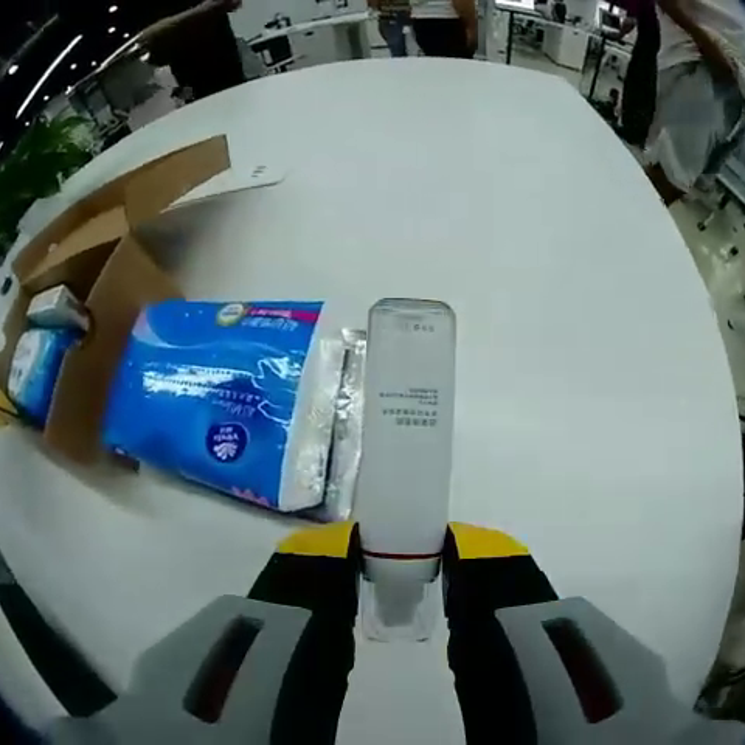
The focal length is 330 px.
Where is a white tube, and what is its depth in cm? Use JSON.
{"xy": [405, 419], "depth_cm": 9.8}
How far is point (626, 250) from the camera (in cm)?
22.4
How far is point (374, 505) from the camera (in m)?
0.096
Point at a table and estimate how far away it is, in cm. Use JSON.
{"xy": [553, 280], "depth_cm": 21.5}
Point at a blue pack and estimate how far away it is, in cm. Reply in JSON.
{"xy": [219, 396], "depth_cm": 12.8}
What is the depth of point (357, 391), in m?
0.185
